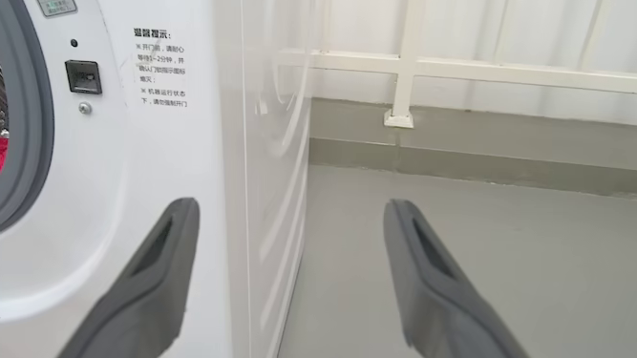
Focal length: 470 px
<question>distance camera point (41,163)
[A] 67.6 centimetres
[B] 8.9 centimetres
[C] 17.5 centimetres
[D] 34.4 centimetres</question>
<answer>D</answer>
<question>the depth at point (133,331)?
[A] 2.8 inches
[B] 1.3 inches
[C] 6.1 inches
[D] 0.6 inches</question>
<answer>A</answer>
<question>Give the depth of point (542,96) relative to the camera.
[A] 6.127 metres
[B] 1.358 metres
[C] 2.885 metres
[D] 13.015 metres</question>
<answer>B</answer>
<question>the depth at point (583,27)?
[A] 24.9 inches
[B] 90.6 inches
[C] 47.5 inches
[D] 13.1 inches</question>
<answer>C</answer>
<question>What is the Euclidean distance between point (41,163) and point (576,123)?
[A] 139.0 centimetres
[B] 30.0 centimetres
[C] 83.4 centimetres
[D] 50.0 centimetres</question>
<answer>A</answer>
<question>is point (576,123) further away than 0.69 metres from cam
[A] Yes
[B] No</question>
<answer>A</answer>
